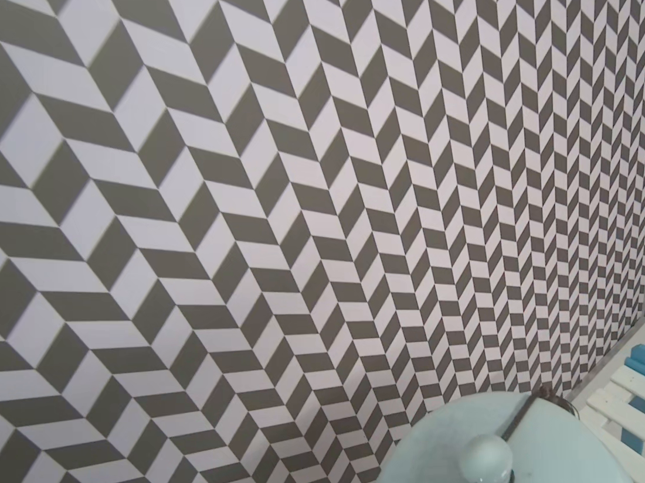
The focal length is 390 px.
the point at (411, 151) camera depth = 34 cm.
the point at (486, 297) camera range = 43 cm.
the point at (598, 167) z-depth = 47 cm.
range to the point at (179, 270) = 28 cm.
